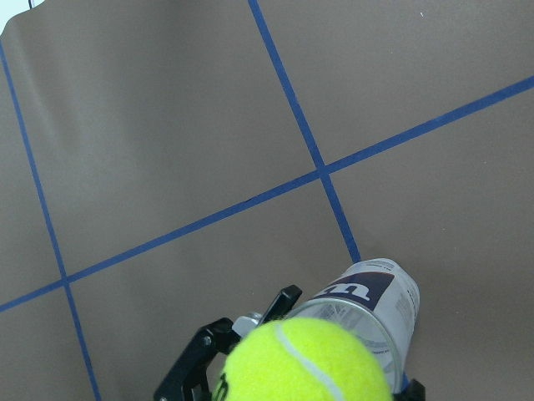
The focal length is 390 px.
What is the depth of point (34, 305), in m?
0.57
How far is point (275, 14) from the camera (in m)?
0.44
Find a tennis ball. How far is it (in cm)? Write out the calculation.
Pixel: (297, 358)
Endpoints: (226, 359), (375, 359)
Apparent size = 375 - 226 = 149 px
Actual size ≈ 5.3 cm
Depth = focal length * actual size / apparent size = 390 * 5.3 / 149 = 13.9 cm
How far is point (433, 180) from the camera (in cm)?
37.9
